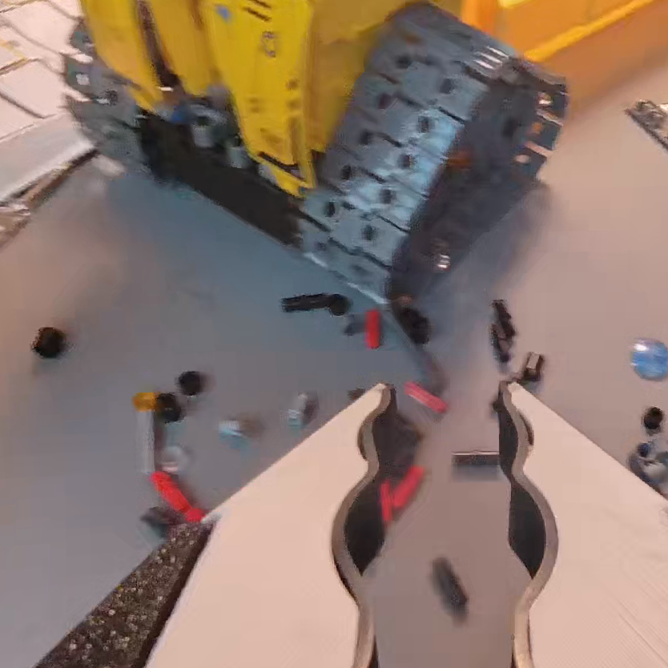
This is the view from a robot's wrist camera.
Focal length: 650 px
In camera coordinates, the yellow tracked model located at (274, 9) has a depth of 0.19 meters.
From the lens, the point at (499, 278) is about 0.26 meters away.
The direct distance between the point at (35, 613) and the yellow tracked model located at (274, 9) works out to 0.18 meters.
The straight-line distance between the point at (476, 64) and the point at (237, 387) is 0.13 meters.
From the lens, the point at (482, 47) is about 0.21 meters away.
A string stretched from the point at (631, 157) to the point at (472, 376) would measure 0.15 meters.
